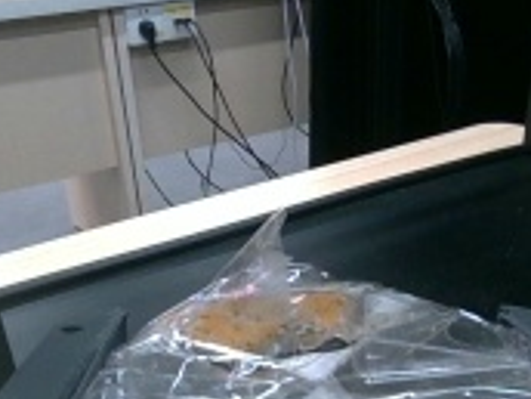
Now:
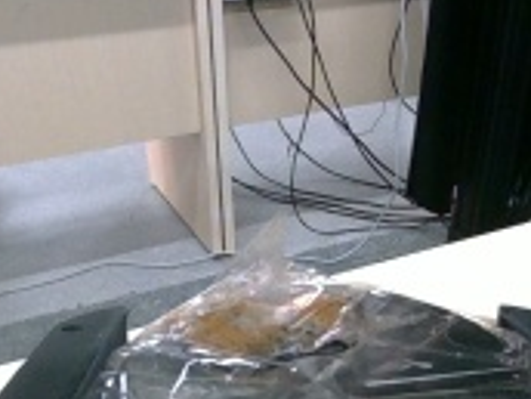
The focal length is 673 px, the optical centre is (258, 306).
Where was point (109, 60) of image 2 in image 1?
[28, 105]
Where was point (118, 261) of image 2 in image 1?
hidden
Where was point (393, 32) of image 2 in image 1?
[283, 67]
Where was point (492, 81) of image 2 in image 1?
[370, 99]
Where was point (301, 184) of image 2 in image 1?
hidden
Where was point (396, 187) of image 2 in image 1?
hidden
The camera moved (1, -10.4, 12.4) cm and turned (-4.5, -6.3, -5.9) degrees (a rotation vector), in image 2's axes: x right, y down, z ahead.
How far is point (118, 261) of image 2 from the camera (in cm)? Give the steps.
Same point in image 1: hidden, so can't triangulate
Estimated depth: about 169.9 cm
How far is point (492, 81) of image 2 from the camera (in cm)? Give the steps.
Same point in image 1: (370, 99)
Lens distortion: small
Without the rotation = (370, 99) rotated by (4.5, 6.3, 5.9) degrees = (477, 50)
Shift in y = 50 - 81 = -31 px
Pixels from centre = 50 - 306 = -256 px
Depth = (focal length * move down - pixels from centre * move ahead) / shift = (673 * (-10.4) - (-256) * 12.4) / (-31) = (-6999.2 - (-3174.4)) / (-31) = -3824.8 / (-31) = 123.4 cm
